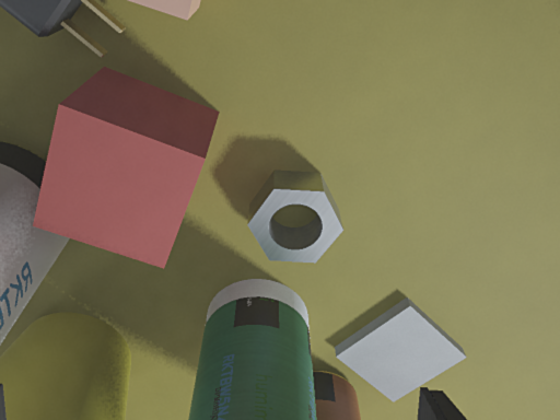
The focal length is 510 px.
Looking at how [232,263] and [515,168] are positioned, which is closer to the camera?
[515,168]

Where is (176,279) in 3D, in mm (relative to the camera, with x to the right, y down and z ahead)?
(-56, 37, 275)

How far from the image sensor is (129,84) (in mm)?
213

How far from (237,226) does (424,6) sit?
132 mm

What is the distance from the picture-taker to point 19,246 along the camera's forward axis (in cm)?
19.6

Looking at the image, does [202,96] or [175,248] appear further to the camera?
[175,248]

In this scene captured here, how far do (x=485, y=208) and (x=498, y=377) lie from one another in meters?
0.12

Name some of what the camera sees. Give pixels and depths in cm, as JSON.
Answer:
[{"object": "nut", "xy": [300, 237], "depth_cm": 25.1}, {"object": "tile", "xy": [399, 350], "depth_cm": 29.1}, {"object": "block", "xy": [124, 165], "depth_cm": 18.5}]

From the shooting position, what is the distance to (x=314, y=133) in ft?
0.77

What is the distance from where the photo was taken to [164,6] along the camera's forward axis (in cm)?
17.8

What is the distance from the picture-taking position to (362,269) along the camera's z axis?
273mm

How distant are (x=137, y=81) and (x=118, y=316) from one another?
137mm

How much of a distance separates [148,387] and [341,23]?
240mm

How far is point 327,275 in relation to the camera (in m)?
0.27

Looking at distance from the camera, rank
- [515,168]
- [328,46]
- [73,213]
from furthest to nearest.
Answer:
[515,168] > [328,46] > [73,213]

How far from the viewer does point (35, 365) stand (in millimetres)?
242

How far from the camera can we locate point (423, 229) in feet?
0.85

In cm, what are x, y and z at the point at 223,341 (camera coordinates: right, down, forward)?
(-2.6, 6.2, 23.9)
